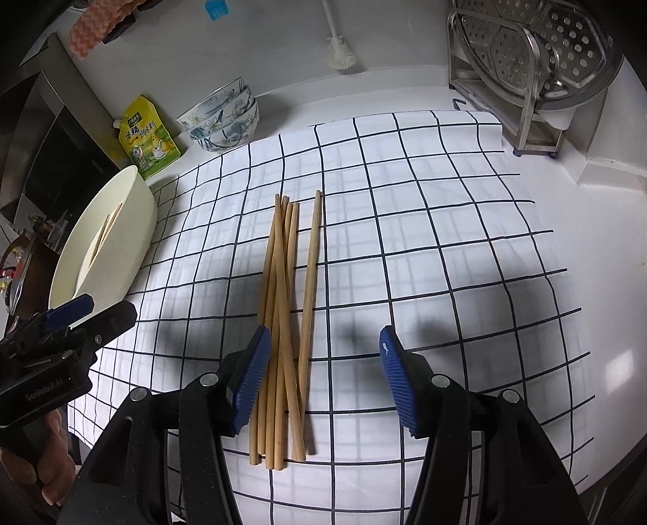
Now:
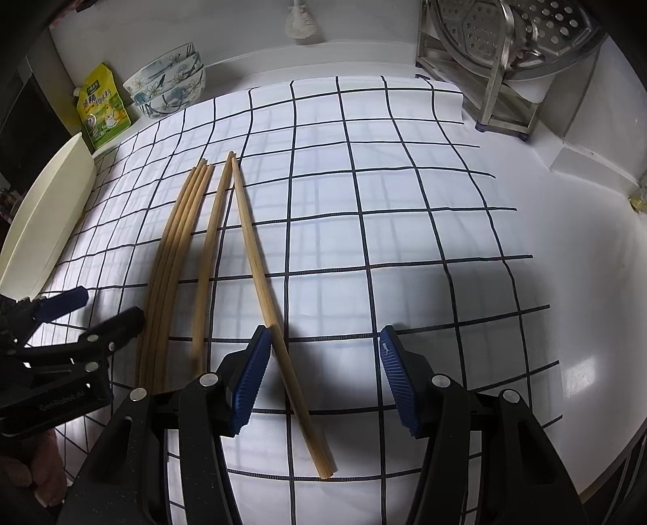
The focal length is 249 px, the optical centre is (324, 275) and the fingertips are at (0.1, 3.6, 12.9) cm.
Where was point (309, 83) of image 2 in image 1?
[370, 121]
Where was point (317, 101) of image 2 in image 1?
[379, 138]
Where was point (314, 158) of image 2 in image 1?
[390, 198]
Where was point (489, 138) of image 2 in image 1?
[525, 163]
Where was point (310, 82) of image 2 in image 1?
[370, 120]
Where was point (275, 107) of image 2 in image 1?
[342, 144]
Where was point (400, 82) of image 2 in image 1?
[449, 117]
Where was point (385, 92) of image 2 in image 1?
[437, 128]
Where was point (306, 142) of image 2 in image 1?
[379, 180]
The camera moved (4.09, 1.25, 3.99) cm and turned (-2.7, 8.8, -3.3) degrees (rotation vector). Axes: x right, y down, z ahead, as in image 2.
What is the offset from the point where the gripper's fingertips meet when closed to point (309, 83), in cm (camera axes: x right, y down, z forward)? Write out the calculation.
Same point in image 1: (370, 121)
Lens distortion: too large to triangulate
Depth by eye ~ 19.8 cm
Right of the camera ~ -1.5 cm
Down from the camera ~ -19.6 cm
Offset = (right, down, depth) - fingertips = (-1.5, -19.6, 19.8) - (0.1, 3.6, 12.9) = (-1.6, -23.2, 6.9) cm
Would closing now pinch that exact spot? no
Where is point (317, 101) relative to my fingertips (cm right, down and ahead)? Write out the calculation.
Same point in image 1: (379, 138)
Lens distortion: too large to triangulate
Depth by eye ~ 20.6 cm
Right of the camera ~ -0.7 cm
Down from the camera ~ -17.6 cm
Offset = (right, down, depth) - fingertips = (-0.7, -17.6, 20.6) - (0.1, 3.6, 12.9) = (-0.8, -21.2, 7.7) cm
Would closing now pinch that exact spot? no
